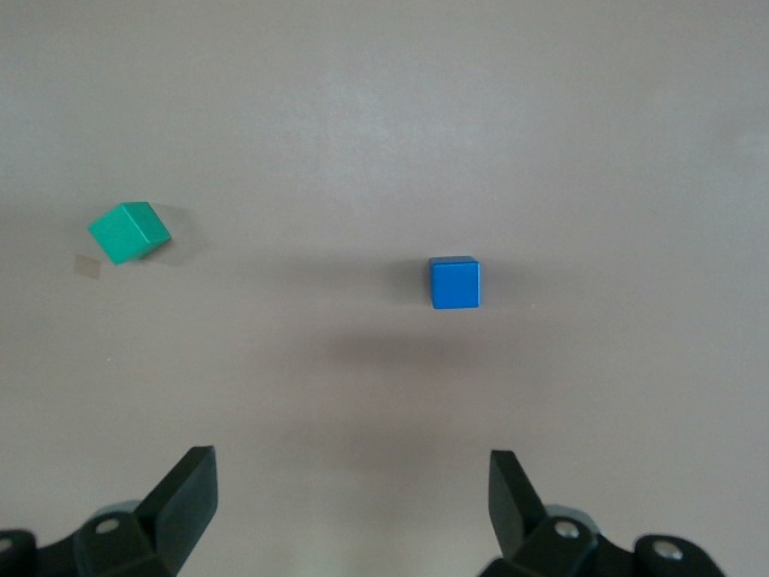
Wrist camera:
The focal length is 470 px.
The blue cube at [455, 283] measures 2.1 inches across.
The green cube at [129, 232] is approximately 2.6 inches in width.
